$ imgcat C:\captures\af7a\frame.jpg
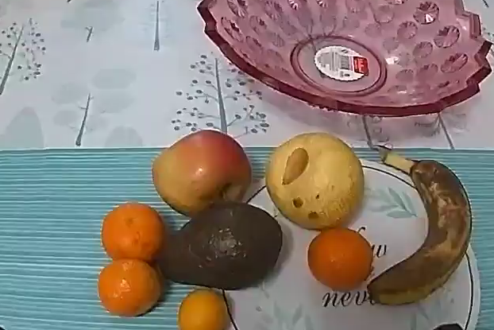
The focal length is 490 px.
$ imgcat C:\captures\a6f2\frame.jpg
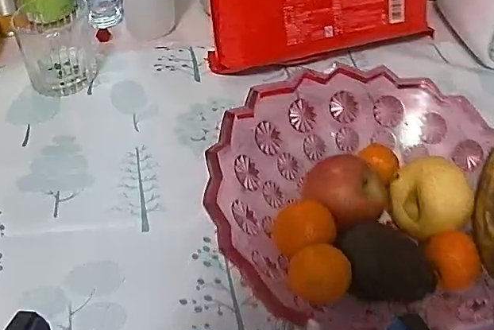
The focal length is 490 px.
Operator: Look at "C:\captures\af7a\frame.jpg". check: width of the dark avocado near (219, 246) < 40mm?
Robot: No.
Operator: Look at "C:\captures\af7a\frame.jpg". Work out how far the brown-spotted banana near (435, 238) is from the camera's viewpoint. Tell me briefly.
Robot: It's about 328mm away.
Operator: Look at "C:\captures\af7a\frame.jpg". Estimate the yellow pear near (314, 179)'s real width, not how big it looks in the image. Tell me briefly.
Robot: My estimate is 70mm.
